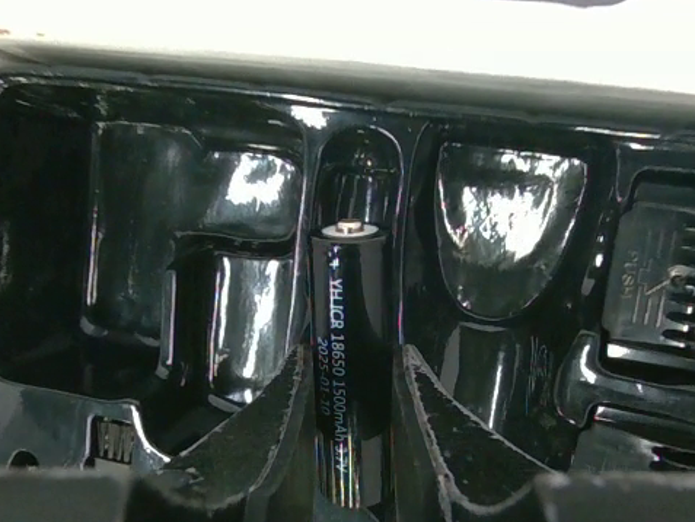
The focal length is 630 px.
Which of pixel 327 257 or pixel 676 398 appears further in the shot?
pixel 676 398

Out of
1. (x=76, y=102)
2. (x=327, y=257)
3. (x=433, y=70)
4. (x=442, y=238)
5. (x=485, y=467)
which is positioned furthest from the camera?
(x=76, y=102)

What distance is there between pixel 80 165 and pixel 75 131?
0.012 meters

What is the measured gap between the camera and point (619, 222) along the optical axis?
0.523 feet

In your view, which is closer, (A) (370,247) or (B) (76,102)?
(A) (370,247)

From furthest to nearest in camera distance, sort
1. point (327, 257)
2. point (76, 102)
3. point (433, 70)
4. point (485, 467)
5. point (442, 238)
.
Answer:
point (76, 102)
point (442, 238)
point (433, 70)
point (327, 257)
point (485, 467)

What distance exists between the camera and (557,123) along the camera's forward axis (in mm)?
158

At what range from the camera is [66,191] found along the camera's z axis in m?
0.217

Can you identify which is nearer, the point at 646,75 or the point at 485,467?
the point at 485,467

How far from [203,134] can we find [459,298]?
101mm

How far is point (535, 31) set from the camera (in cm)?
14.9

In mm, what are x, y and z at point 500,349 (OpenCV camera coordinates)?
(44, 25, 178)

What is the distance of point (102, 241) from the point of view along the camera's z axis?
0.754 feet

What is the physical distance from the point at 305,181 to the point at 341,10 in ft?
0.145

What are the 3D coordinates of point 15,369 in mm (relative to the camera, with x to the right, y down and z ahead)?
(-108, 36, 206)

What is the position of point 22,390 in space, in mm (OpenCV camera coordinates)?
(-104, 41, 201)

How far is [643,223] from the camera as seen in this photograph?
157 millimetres

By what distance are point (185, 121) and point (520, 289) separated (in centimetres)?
11.8

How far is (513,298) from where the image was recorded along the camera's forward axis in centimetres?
17.5

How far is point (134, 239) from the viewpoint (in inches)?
8.97

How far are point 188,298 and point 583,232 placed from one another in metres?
0.127

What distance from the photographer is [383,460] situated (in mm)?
148

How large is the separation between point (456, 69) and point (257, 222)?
9.1 cm
